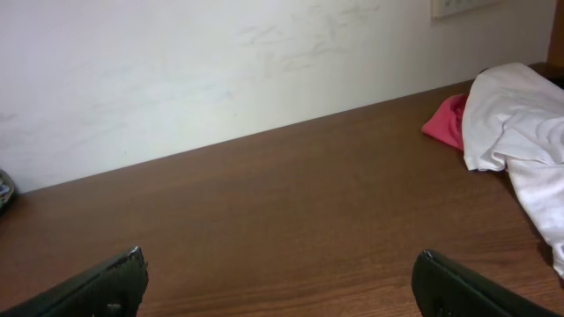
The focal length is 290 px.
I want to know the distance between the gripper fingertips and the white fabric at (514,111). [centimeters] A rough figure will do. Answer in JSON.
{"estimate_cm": 44}

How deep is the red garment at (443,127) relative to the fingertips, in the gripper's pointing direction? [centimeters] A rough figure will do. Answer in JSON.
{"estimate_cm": 35}

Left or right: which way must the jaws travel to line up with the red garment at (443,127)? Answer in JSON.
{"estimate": "right"}

